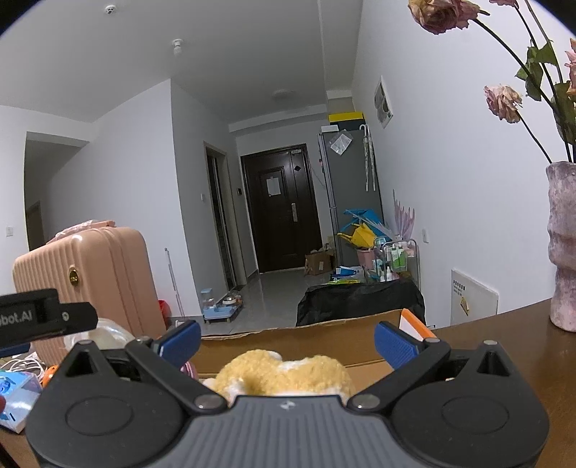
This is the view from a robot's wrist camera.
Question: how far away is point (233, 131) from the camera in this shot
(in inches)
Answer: 160.4

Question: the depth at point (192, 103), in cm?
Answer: 275.0

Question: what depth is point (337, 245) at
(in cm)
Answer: 280.3

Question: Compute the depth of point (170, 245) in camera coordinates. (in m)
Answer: 2.516

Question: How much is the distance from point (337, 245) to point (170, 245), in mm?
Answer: 1723

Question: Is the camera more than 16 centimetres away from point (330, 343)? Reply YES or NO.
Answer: YES

